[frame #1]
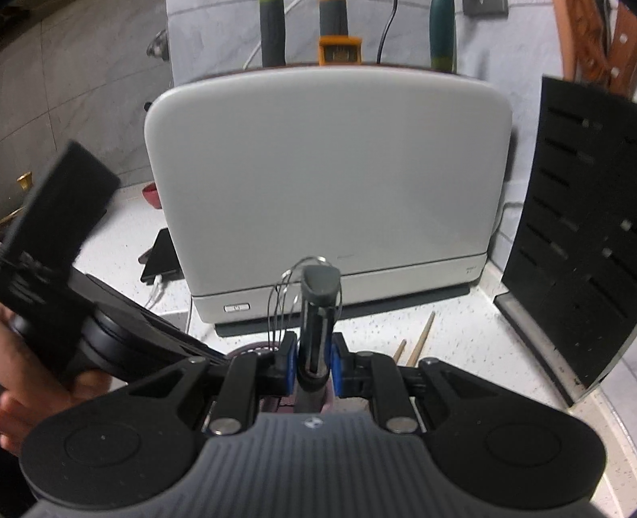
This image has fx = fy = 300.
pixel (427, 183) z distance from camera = 28.9 cm
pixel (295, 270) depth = 31.8 cm
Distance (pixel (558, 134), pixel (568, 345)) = 18.3 cm
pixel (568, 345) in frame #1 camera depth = 19.3 cm
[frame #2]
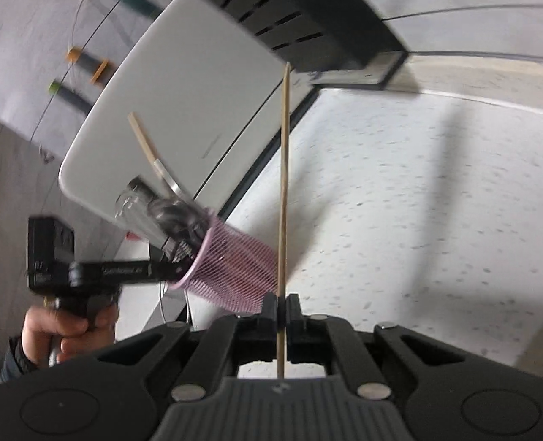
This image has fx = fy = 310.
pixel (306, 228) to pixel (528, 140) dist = 23.3 cm
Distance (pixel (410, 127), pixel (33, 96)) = 63.1 cm
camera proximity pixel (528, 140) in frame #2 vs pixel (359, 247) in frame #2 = pixel (528, 140) in frame #2
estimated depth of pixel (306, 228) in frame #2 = 33.4 cm
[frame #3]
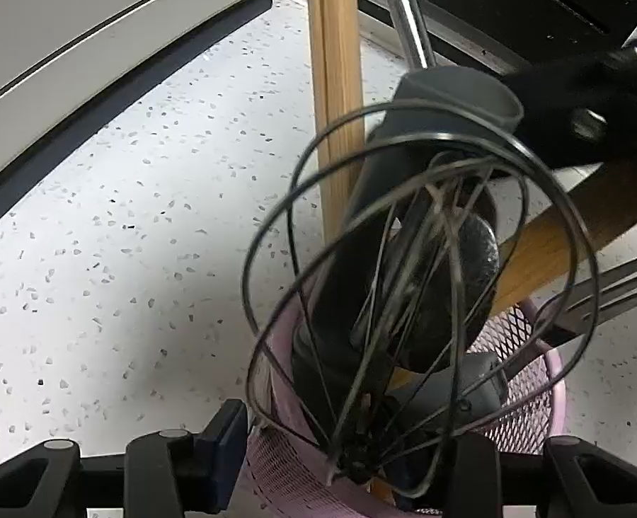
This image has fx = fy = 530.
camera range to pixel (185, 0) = 27.0 cm
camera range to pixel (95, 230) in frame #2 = 106.2 cm
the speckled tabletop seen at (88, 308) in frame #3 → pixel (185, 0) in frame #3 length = 18.0 cm
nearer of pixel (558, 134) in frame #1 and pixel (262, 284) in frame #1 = pixel (558, 134) in frame #1
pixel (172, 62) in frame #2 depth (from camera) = 39.4 cm
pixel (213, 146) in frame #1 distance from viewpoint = 23.1 cm
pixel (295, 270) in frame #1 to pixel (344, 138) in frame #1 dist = 14.4 cm
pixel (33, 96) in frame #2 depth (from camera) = 44.4 cm
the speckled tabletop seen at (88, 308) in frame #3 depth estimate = 21.5 cm
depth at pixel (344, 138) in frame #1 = 24.9 cm
